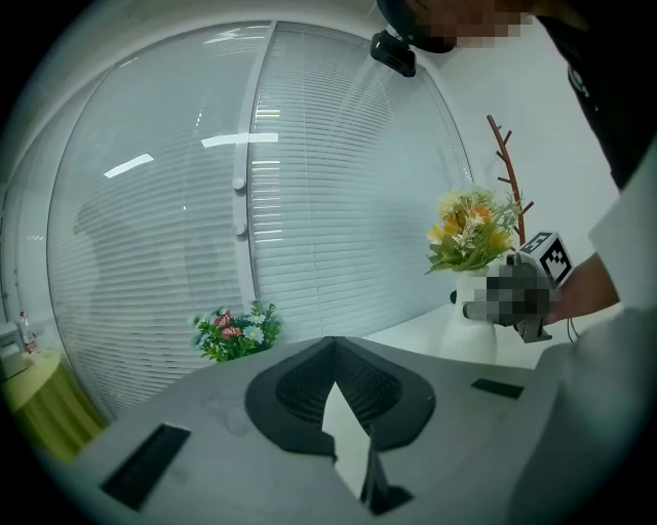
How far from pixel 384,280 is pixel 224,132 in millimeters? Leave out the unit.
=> 585
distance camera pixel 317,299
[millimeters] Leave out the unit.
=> 373
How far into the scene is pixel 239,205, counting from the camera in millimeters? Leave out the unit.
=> 303
